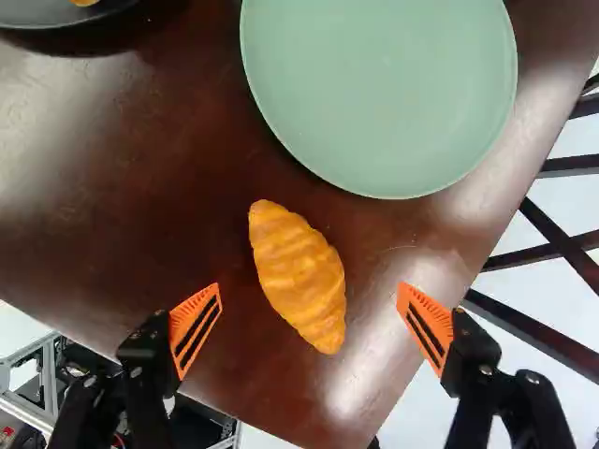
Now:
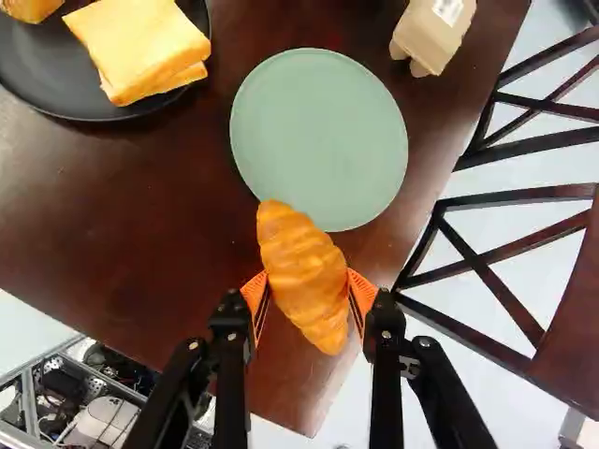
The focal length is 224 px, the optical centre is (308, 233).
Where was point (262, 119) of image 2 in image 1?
[290, 17]
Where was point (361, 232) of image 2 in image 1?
[433, 201]
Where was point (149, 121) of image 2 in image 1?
[122, 26]
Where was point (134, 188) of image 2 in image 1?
[104, 129]
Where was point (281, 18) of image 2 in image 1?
out of view
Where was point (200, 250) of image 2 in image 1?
[201, 222]
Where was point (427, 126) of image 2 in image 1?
[538, 42]
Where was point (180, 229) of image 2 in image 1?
[171, 191]
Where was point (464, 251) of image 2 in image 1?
[548, 232]
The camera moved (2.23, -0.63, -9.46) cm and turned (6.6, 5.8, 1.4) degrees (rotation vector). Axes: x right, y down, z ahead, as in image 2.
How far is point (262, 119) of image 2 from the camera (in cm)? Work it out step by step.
In image 1: (290, 17)
Lens distortion: small
Without the rotation = (290, 17) rotated by (-6.6, -5.8, -1.4) degrees = (265, 60)
Parallax in y = 60 − 119 = -59 px
Pixels from centre = 60 − 233 = -173 px
Depth = (focal length × move down − pixels from centre × move ahead) / parallax = (224 × (-0.63) − (-173) × (-9.46)) / (-59) = (-141.12 − 1636.58) / (-59) = -1777.7 / (-59) = 30.1 cm
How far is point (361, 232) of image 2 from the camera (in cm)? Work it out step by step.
In image 1: (433, 201)
Lens distortion: small
Without the rotation = (433, 201) rotated by (-6.6, -5.8, -1.4) degrees = (403, 225)
Parallax in x = 403 − 361 = 42 px
Pixels from centre = 403 − 308 = 95 px
Depth = (focal length × move right − pixels from centre × move ahead) / parallax = (224 × 2.23 − 95 × (-9.46)) / 42 = (499.52 − (-898.7)) / 42 = 1398.22 / 42 = 33.3 cm
